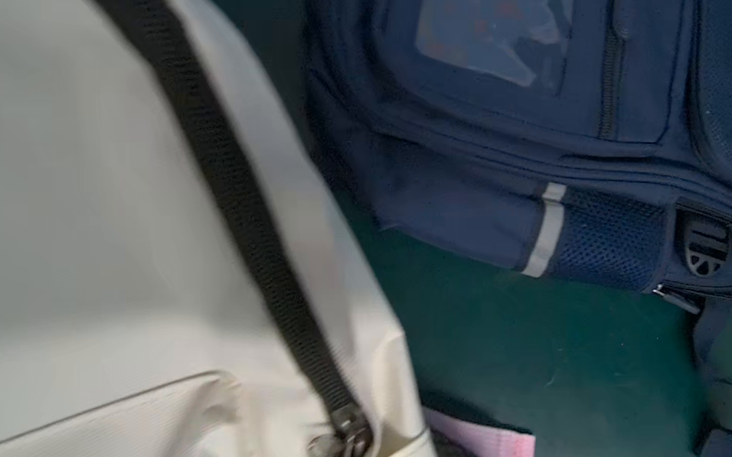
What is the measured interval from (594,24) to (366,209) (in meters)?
0.146

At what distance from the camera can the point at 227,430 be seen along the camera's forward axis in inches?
7.81

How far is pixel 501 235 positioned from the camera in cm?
24.9

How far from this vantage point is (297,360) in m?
0.184

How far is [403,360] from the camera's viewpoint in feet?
0.619

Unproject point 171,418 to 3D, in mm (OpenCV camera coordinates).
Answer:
(-63, 59, 196)

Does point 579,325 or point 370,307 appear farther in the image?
point 579,325

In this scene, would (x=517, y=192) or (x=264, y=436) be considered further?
(x=517, y=192)

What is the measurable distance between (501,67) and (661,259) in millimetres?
131

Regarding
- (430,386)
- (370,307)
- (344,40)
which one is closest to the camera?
(370,307)

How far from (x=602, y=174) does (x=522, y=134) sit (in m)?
0.047

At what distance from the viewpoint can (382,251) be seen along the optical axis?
0.280 metres

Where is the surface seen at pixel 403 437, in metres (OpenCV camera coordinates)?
(0.015, 0.068, 0.189)

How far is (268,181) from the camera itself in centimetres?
16.8

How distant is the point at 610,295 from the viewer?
28.2 centimetres

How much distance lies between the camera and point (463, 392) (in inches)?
10.99

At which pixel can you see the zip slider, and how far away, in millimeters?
(341, 437), 187 millimeters

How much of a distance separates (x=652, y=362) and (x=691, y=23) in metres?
0.180
